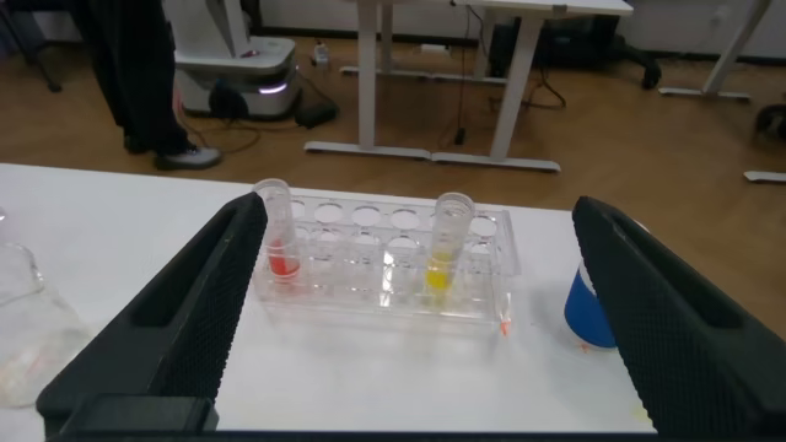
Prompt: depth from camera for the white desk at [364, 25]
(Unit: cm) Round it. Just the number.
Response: 149

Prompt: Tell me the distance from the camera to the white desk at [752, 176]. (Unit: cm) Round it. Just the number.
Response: 181

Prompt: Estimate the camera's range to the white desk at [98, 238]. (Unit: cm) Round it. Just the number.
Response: 44

